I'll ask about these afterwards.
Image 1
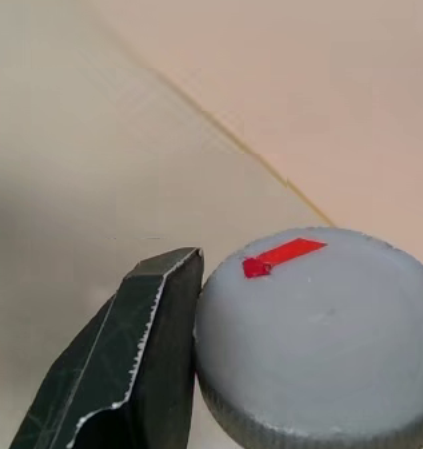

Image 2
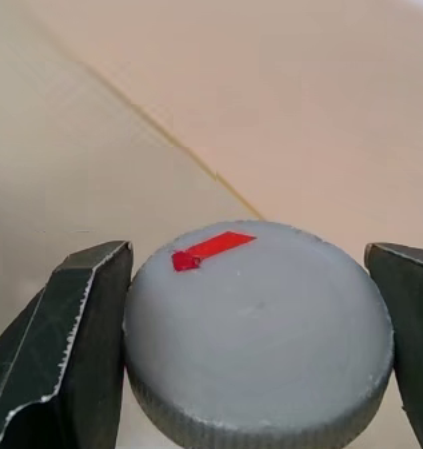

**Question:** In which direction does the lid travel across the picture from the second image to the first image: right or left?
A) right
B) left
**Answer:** A

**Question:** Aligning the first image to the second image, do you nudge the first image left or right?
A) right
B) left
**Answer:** B

